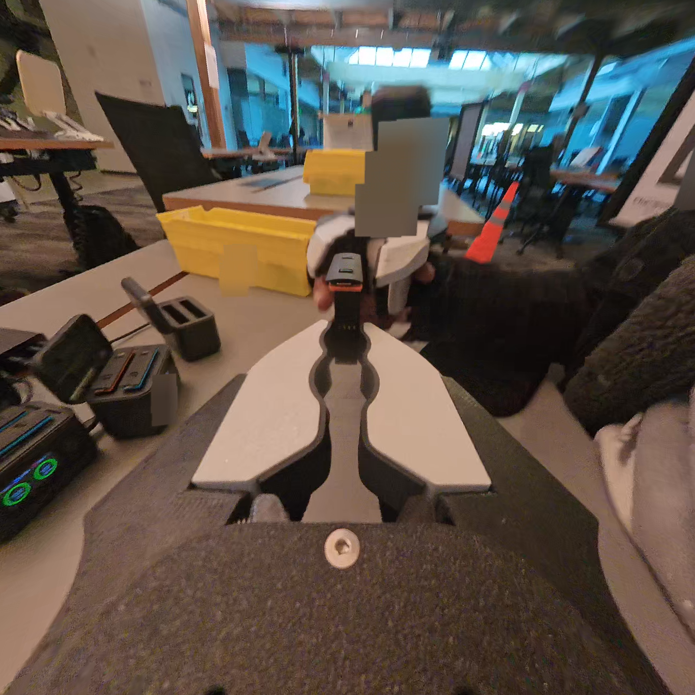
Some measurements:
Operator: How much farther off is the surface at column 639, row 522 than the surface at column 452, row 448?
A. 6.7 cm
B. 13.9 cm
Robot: B
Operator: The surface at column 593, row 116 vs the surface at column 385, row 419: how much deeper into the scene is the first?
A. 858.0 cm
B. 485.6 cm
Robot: B
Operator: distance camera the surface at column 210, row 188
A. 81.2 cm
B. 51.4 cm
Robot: A
